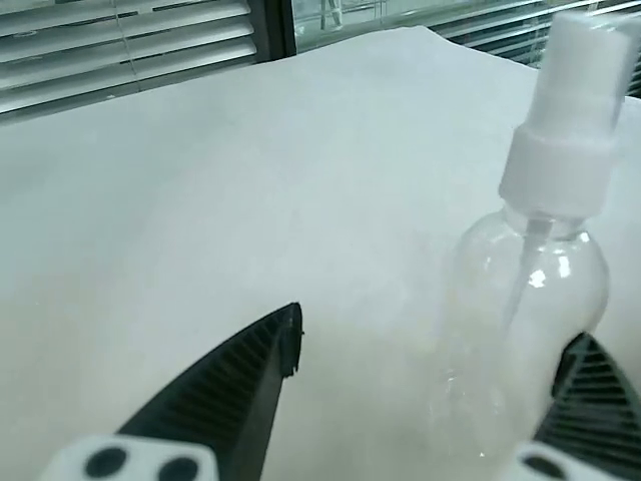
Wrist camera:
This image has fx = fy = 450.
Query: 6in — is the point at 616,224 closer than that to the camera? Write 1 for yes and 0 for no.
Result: 0
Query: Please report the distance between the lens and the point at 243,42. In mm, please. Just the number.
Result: 564
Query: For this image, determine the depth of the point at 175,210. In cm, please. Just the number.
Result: 30.7
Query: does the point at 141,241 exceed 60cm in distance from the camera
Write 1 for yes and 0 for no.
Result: 0
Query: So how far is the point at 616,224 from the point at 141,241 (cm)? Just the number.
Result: 29.3
